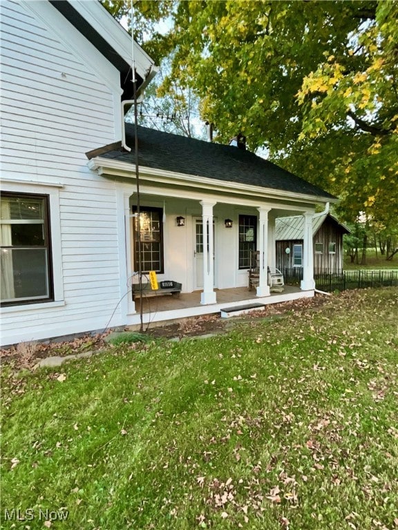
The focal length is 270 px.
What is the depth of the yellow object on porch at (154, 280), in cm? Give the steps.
Endpoints: (151, 270), (155, 290)
Actual span ≈ 39.5 cm
Span in the image = √((155 − 151)² + (290 − 270)²) = 20 px
Depth = focal length × actual span ÷ span in the image = 270 × 39.5 ÷ 20 = 533.2 cm
